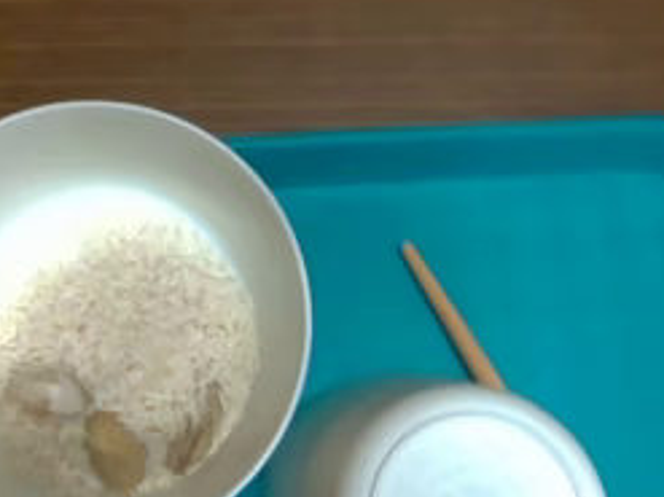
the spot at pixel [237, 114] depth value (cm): 29.2
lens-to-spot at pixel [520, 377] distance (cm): 27.9
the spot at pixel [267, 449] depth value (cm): 21.6
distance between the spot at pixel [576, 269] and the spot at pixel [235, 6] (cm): 14.2
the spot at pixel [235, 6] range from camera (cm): 30.1
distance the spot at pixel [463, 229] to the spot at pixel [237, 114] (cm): 8.2
